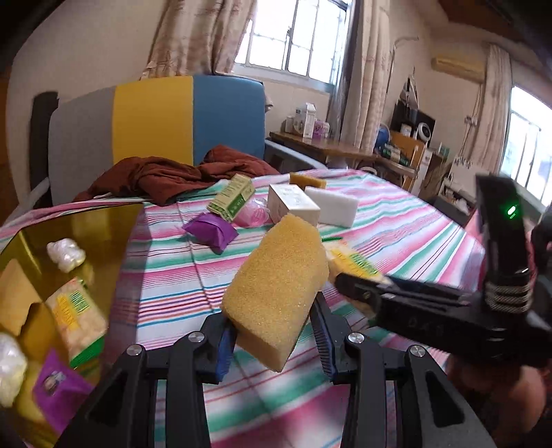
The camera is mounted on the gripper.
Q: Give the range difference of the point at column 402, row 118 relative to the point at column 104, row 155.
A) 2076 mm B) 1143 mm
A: B
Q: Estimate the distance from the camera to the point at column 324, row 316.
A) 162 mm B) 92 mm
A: B
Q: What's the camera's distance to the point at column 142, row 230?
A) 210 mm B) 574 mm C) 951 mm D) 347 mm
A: A
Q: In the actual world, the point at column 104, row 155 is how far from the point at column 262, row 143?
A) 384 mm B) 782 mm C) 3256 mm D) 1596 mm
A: B
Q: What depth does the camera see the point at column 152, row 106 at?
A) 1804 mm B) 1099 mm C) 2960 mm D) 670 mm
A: D
